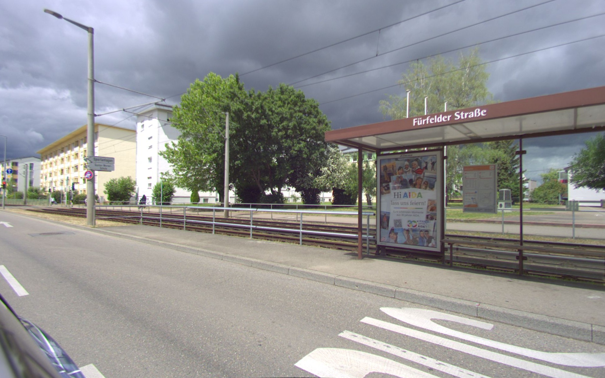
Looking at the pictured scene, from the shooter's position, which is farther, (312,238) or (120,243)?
(312,238)

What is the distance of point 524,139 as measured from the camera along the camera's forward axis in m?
5.12

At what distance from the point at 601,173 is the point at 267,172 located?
40492mm

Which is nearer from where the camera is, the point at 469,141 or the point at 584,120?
the point at 584,120

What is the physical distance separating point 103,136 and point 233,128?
4549 cm

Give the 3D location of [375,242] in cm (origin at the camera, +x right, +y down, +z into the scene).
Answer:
(248, 169, 1004)

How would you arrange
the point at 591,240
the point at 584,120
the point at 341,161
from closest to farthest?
the point at 584,120
the point at 591,240
the point at 341,161

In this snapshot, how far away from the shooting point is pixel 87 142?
204 ft

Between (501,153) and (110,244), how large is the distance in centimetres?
3180

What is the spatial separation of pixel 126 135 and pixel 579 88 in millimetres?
68077

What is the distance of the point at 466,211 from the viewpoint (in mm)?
5636

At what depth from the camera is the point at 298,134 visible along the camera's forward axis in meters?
26.3

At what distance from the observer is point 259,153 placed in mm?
27140

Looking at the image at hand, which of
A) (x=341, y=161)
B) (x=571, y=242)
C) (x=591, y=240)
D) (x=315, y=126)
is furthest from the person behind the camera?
(x=341, y=161)

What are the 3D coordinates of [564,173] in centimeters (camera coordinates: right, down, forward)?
(5446, -287, 6422)

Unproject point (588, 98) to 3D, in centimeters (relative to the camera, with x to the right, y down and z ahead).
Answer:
(313, -94, 338)

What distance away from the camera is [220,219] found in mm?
22173

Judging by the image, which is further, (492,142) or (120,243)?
(120,243)

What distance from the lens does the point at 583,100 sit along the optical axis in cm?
341

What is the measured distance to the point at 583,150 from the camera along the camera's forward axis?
1590 inches

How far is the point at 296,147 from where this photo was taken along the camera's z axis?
25.7 metres

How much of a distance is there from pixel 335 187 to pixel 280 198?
4.98 m

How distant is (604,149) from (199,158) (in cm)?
4671
